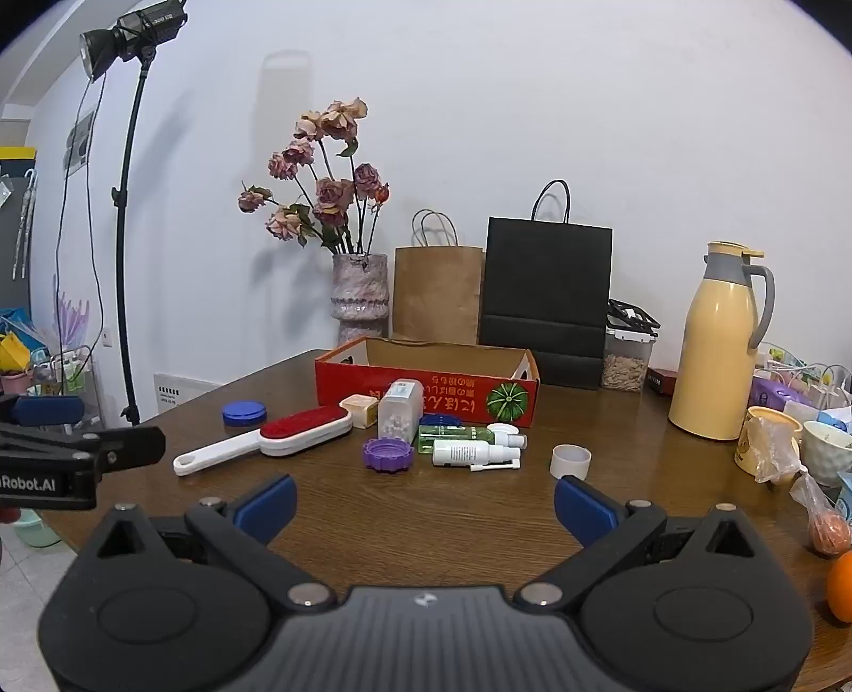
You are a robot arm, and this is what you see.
1. Would someone who claims the light stand at column 121, row 265 lies left of the image centre be mistaken?
no
2. Suppose the blue lid at column 244, row 412 and the purple lid at column 387, row 454 switched positions. On which side of the purple lid at column 387, row 454 would the blue lid at column 244, row 412 then be, left or right?
right
3. Which direction, as seen by the camera, would carry the blue lid at column 244, row 412 away from the purple lid at column 387, row 454 rather than toward it: right or left?
left
